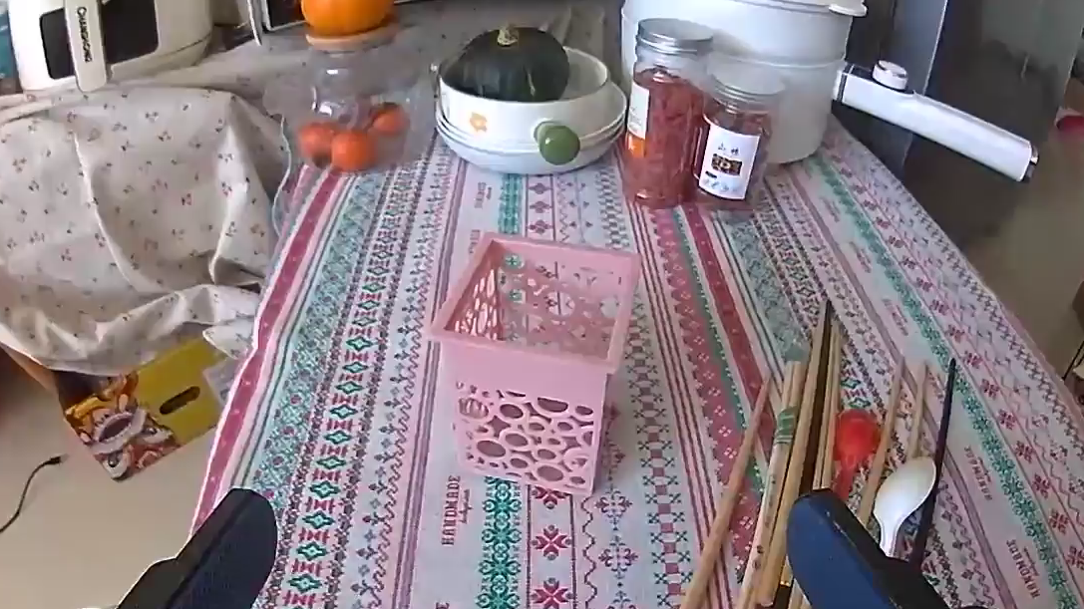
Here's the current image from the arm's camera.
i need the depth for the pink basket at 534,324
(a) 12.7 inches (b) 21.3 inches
(a) 12.7 inches
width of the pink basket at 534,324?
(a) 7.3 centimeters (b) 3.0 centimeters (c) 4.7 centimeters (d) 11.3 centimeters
(a) 7.3 centimeters
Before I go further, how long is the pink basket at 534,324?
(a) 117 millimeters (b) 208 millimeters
(a) 117 millimeters
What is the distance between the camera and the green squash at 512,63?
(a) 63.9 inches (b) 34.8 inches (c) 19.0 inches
(c) 19.0 inches
